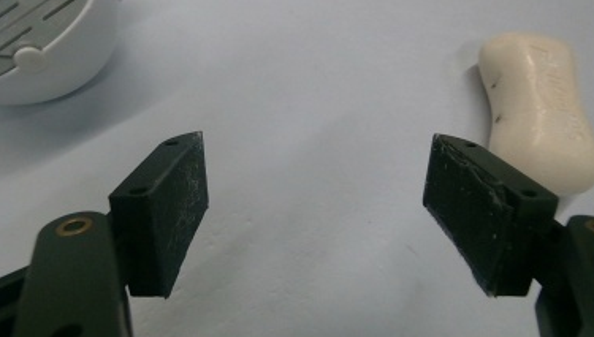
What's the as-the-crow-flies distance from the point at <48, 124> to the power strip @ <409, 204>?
No power strip in this image.
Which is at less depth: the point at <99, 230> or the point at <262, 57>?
The point at <99, 230>.
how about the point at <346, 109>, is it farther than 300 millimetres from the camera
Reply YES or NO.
NO.
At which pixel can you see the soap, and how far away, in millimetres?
<542, 111>, 162 millimetres
